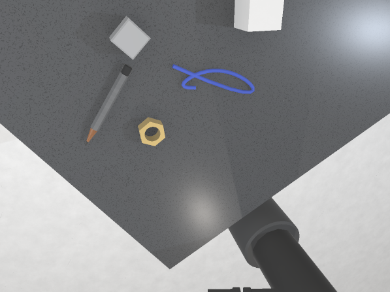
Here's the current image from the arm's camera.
From the camera's viewpoint, the closer of the cube at pixel column 129, row 38 and the nut at pixel column 154, row 137 is the cube.
Comparing the pencil at pixel column 109, row 100 with the spot at pixel column 178, row 251, the nearer to the camera is the pencil at pixel column 109, row 100.
Along the camera's viewing axis, the spot at pixel column 35, row 210 is 125.1 centimeters out.
The distance of the nut at pixel column 154, row 137 from the pencil at pixel column 109, row 100 is about 6.4 centimeters.
The camera sees the spot at pixel column 361, row 274 at a depth of 213.3 centimeters.
